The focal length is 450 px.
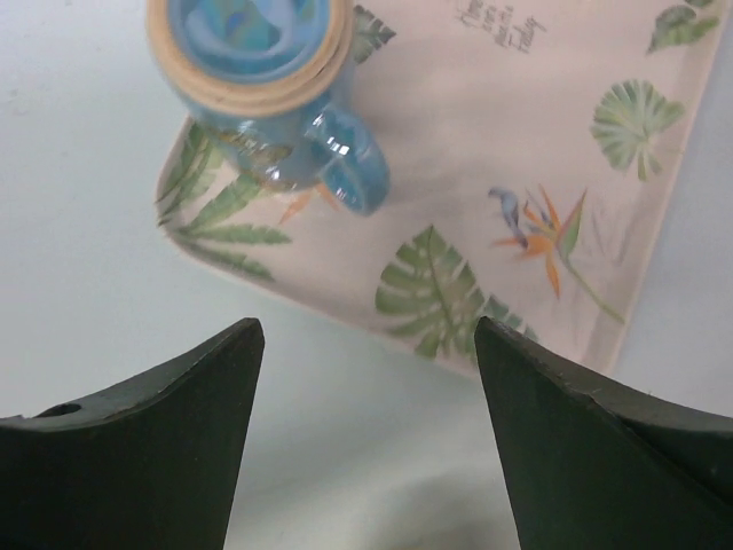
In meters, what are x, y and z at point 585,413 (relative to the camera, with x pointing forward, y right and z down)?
(0.076, 0.037, 0.023)

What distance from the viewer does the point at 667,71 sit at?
1.051 ft

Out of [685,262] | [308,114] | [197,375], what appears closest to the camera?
[197,375]

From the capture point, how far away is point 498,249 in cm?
29.5

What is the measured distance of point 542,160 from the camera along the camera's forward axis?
30.3 cm

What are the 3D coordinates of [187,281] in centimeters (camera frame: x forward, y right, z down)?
(27.8, -11.5, 0.2)

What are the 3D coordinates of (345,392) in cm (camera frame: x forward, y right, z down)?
(28.1, -1.6, 7.2)

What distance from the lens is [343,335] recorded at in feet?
0.931

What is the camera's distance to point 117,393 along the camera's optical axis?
8.5 cm

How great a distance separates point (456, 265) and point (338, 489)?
0.521ft

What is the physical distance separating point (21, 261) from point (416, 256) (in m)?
0.243

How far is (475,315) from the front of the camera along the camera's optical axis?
29.0cm

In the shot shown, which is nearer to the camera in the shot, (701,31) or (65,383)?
(65,383)

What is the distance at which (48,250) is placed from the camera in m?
0.271

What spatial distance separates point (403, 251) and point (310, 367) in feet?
0.307

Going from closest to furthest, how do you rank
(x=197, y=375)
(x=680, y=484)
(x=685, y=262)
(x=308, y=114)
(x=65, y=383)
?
1. (x=680, y=484)
2. (x=197, y=375)
3. (x=308, y=114)
4. (x=65, y=383)
5. (x=685, y=262)

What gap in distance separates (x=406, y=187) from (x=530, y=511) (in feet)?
0.727

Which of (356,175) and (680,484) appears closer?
(680,484)

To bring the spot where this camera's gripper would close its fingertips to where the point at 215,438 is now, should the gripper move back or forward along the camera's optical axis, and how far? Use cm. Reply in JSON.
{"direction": "back", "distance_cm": 4.4}

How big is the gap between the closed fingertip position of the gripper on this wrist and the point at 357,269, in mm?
137

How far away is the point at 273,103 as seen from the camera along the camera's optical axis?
0.176 metres

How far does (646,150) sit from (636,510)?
317 millimetres

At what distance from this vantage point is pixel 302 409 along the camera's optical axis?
10.91 inches

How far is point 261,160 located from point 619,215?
0.240 meters

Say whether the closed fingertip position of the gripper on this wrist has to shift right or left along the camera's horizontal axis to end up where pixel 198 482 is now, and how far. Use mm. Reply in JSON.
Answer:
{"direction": "left", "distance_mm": 36}

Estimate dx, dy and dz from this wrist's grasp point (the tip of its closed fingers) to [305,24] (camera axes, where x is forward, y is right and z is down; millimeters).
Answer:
(29, -25, -119)

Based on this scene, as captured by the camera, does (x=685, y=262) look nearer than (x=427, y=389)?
No
